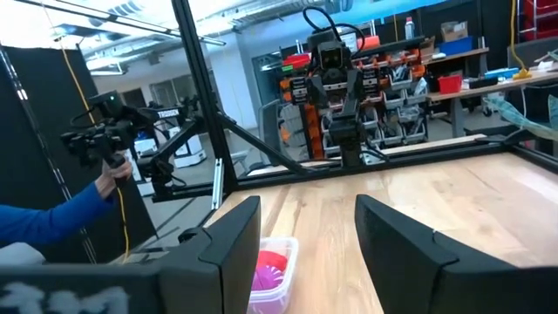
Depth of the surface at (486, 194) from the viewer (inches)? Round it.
20 inches.
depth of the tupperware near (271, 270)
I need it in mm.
358 millimeters.
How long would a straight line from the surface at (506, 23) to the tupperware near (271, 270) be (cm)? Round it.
446 centimeters.
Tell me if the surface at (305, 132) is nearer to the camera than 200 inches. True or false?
True.
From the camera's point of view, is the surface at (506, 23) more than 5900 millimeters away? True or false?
False.
